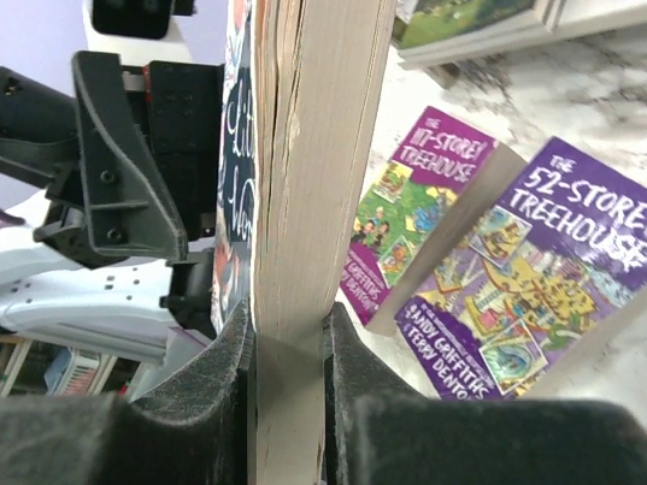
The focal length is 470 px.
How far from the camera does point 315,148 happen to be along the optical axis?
0.363ft

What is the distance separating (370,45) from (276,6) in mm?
23

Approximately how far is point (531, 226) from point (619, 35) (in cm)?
16.9

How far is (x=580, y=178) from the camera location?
32.8cm

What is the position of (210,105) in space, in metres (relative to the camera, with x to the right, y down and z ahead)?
(-0.065, -0.078, 0.269)

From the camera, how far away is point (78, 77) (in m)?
0.223

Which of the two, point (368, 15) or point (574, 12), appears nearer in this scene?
point (368, 15)

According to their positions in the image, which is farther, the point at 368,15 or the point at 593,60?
the point at 593,60

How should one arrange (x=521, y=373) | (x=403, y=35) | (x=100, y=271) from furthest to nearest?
(x=100, y=271), (x=403, y=35), (x=521, y=373)

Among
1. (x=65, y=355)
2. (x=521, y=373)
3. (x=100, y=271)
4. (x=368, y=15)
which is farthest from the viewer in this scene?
(x=65, y=355)

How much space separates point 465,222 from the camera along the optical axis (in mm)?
399

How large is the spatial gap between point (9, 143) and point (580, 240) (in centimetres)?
36.9

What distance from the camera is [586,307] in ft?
0.962

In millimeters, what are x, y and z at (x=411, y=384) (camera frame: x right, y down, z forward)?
(15, 25, 82)

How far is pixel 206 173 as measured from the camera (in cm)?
27.2

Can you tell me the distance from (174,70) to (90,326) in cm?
56.9

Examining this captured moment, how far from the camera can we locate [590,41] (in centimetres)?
38.4

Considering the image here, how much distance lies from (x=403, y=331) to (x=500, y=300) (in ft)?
0.302

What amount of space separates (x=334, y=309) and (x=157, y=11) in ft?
0.705

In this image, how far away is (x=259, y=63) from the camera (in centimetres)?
9.8

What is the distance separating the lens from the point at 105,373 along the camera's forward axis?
7.716 feet

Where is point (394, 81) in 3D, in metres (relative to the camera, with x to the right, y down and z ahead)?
(0.087, -0.197, 0.580)

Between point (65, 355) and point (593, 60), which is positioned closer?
point (593, 60)
